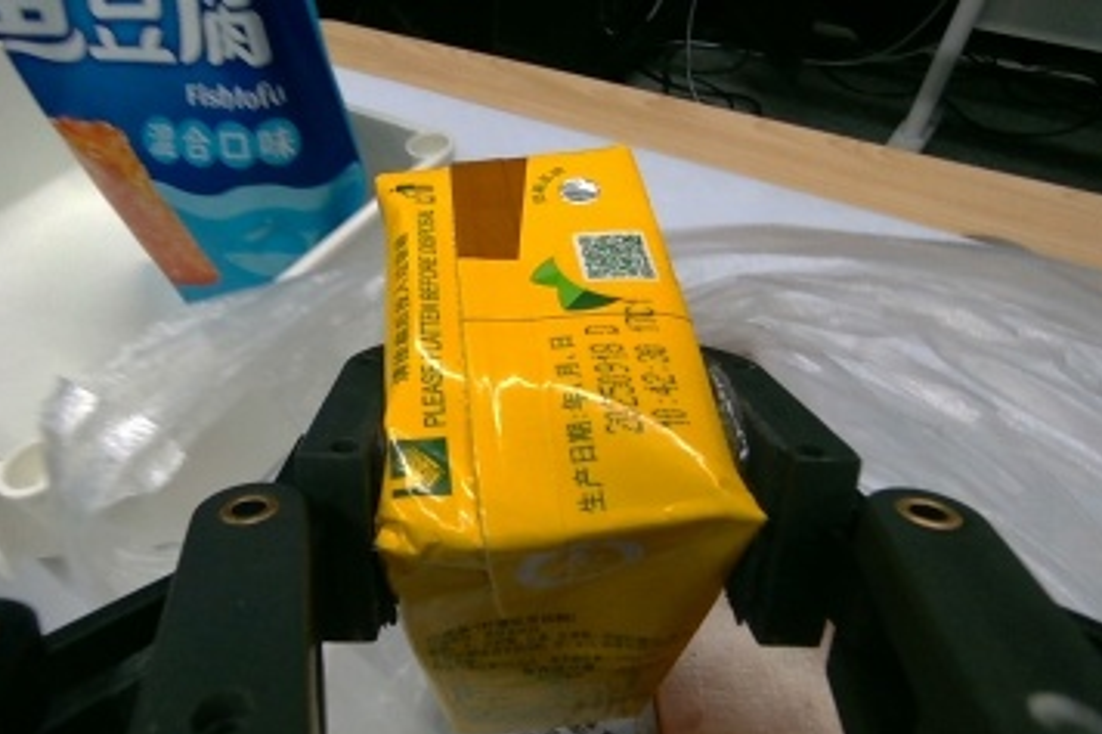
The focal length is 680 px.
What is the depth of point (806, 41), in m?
1.384
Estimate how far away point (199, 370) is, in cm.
14.9
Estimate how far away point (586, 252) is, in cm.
7.6
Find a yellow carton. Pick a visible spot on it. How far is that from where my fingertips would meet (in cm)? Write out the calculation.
Where the fingertips would meet: pixel (541, 411), depth ≈ 11.2 cm
Yellow carton: pixel (574, 518), depth ≈ 6.2 cm
Ahead = object depth - fingertip depth = 6.2 - 11.2 = -5.0 cm
Right of the fingertips ≈ -0.1 cm
Down from the fingertips ≈ 0.7 cm
Distance = √(ahead² + right² + down²) = √((-5.0)² + (-0.1)² + 0.7²) = 5.0 cm
